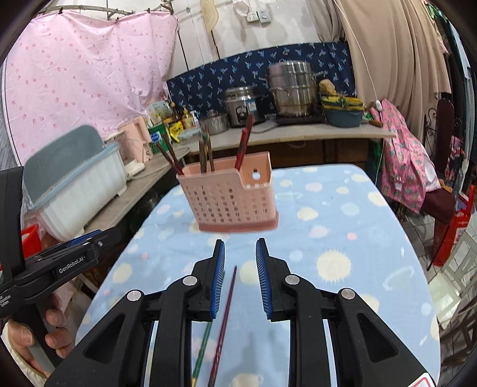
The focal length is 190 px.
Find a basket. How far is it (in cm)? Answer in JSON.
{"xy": [227, 199], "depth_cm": 35.5}
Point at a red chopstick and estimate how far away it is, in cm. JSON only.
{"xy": [222, 329], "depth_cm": 22.4}
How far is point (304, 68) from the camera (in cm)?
74.8
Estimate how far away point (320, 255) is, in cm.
29.3
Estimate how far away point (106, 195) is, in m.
0.514
